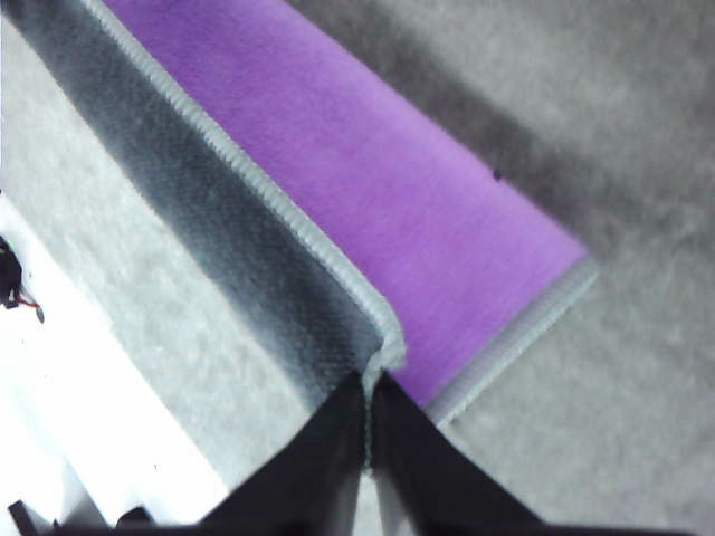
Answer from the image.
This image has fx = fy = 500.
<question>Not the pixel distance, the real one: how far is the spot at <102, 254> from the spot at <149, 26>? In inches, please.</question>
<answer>around 8.2 in</answer>
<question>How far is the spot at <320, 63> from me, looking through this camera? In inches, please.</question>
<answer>around 7.9 in</answer>
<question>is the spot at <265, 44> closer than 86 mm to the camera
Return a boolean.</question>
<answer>false</answer>
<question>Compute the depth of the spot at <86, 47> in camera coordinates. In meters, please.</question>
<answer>around 0.197 m</answer>
